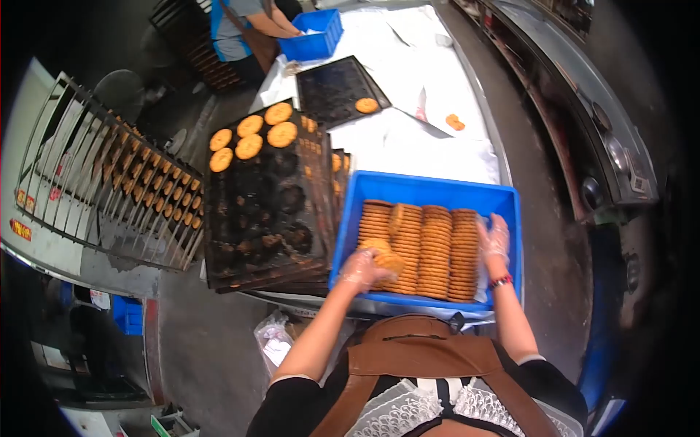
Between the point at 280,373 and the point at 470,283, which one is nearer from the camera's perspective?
the point at 280,373

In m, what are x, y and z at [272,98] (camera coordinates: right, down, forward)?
(-0.375, -0.619, 1.100)

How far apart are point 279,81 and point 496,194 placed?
1310 millimetres

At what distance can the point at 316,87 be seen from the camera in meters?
1.159

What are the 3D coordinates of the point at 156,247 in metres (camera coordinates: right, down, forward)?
(-1.329, 0.276, 1.203)

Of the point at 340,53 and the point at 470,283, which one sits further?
the point at 340,53

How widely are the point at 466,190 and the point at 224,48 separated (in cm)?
155.2

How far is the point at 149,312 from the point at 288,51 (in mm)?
2920

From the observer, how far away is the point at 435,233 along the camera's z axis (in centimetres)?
65.4

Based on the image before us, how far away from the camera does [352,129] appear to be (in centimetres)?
96.1

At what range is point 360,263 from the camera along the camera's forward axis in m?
0.493

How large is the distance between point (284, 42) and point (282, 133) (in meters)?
0.974

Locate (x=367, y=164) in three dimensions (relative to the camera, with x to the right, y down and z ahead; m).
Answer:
(0.103, -0.174, 0.860)

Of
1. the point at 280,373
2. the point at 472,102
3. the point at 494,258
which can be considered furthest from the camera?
the point at 472,102

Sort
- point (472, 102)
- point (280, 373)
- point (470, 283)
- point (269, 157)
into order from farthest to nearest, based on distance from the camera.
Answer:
point (472, 102) > point (269, 157) > point (470, 283) > point (280, 373)

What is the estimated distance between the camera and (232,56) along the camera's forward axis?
42.68 inches

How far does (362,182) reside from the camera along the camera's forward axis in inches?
28.00

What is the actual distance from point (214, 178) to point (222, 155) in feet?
0.306

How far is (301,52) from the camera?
1.237 m

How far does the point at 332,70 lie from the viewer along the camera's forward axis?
1151 mm

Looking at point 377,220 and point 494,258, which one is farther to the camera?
point 377,220

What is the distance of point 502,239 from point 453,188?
21.5 cm

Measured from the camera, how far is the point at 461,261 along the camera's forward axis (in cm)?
60.6
